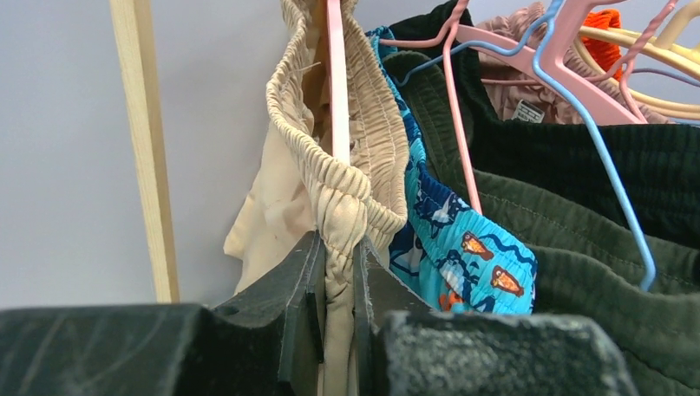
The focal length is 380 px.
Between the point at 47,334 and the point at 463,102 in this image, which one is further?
the point at 463,102

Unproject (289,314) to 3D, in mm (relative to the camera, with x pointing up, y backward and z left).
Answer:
(-22, -72, 12)

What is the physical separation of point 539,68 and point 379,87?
0.11m

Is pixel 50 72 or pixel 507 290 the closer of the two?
pixel 507 290

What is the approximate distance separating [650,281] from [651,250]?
0.02 meters

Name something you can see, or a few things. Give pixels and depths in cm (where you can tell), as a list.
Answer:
- tan shorts [350, 194]: 12.4 cm
- pink hanger [335, 81]
- teal shorts [450, 237]: 19.7 cm
- wooden post [147, 142]: 23.9 cm

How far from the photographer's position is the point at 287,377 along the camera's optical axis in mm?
66

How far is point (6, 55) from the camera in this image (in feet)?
0.91

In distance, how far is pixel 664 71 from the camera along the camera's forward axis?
0.850 feet

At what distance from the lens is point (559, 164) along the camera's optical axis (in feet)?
0.72

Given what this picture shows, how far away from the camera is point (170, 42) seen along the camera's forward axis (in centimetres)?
34.2

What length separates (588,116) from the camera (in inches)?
7.43

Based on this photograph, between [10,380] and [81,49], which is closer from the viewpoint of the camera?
[10,380]

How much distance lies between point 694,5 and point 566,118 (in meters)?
0.09

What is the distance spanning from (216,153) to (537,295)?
1.221ft

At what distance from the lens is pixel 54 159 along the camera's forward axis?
33.4cm

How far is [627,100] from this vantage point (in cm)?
21.7

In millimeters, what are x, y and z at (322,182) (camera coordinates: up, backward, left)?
(5, -126, 9)
